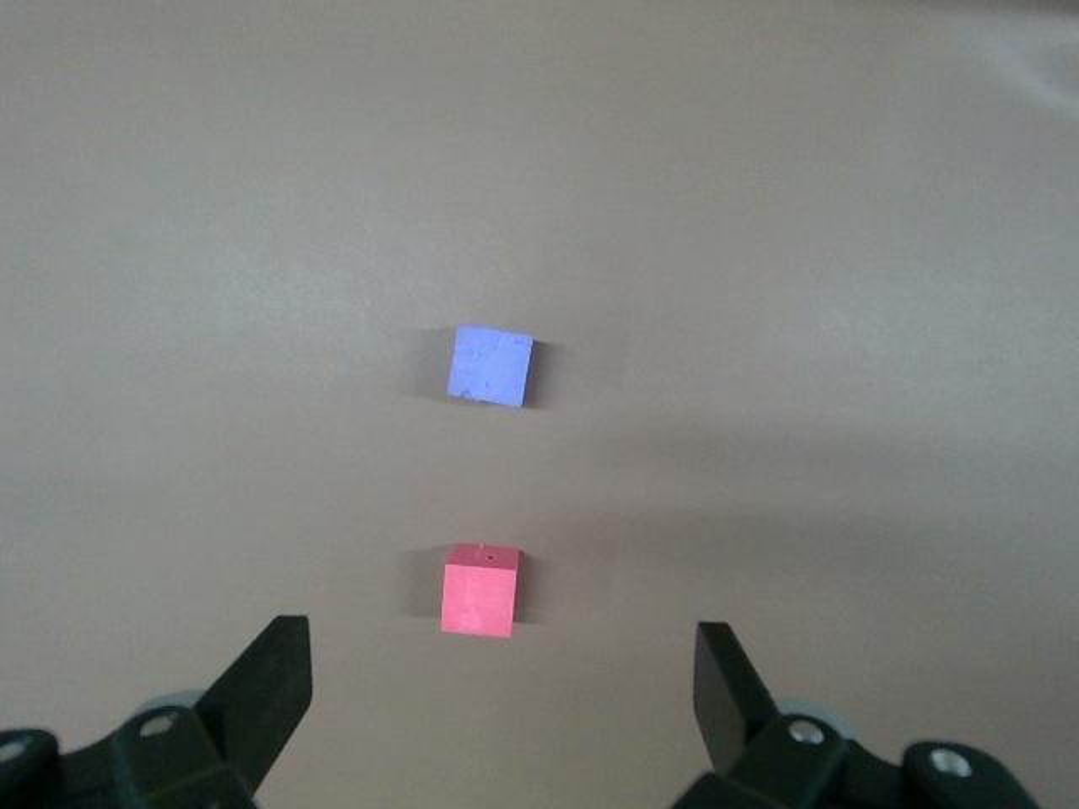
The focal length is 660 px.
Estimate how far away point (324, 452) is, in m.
0.591
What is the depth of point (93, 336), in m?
0.579
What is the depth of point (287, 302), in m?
0.580
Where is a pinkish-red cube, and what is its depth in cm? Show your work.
Position in the image: (481, 572)
Endpoints: (474, 633), (484, 546)
Apparent span = √((484 − 474)² + (633 − 546)²) = 88 px
Physical span ≈ 7.5 cm
Distance from the camera = focal length × physical span ÷ apparent span = 660 × 7.5 ÷ 88 = 56.2 cm
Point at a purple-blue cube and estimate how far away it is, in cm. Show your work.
Position in the image: (489, 371)
Endpoints: (454, 359), (527, 372)
Apparent span = √((527 − 454)² + (372 − 359)²) = 74 px
Physical span ≈ 6.0 cm
Distance from the camera = focal length × physical span ÷ apparent span = 660 × 6.0 ÷ 74 = 53.5 cm
